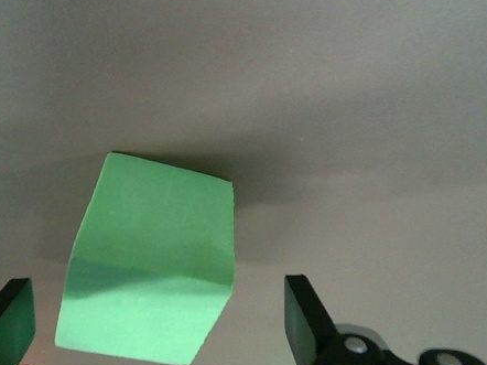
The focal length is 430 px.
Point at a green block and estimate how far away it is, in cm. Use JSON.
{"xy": [150, 276], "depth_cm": 13.9}
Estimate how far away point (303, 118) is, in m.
0.178
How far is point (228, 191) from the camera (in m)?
0.183
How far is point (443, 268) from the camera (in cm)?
22.8
